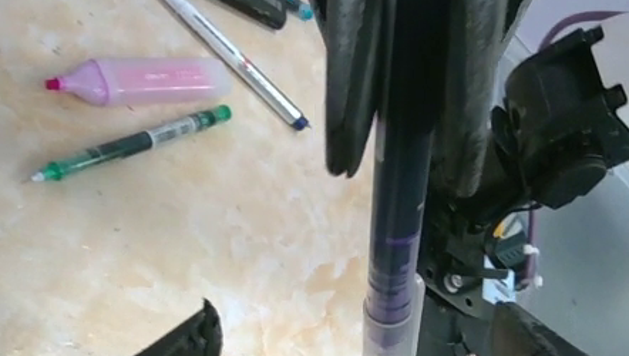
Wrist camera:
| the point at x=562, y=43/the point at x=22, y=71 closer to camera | point at x=22, y=71 |
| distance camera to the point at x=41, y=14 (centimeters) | 31.5 |
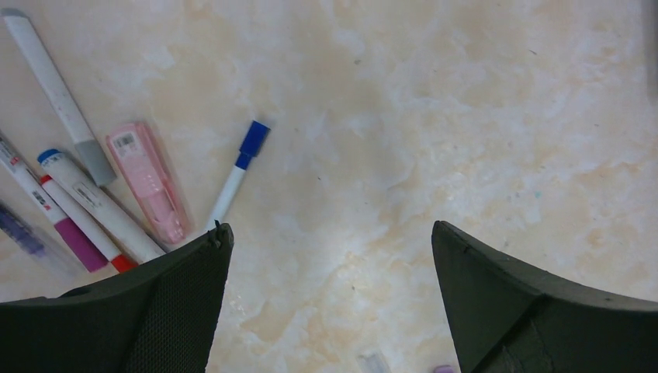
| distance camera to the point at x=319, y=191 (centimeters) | 24.3 |
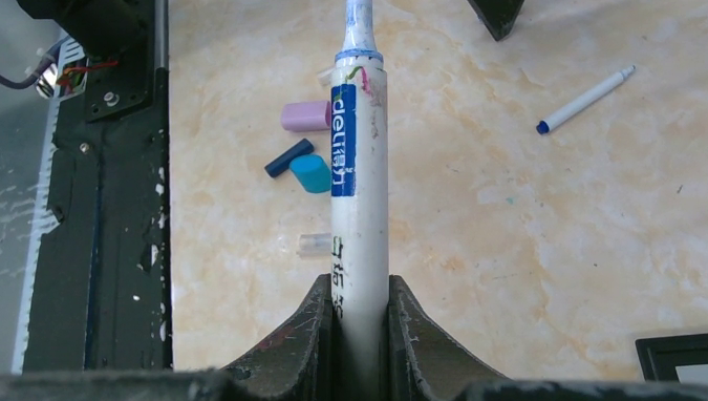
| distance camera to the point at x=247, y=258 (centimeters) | 34.3 |
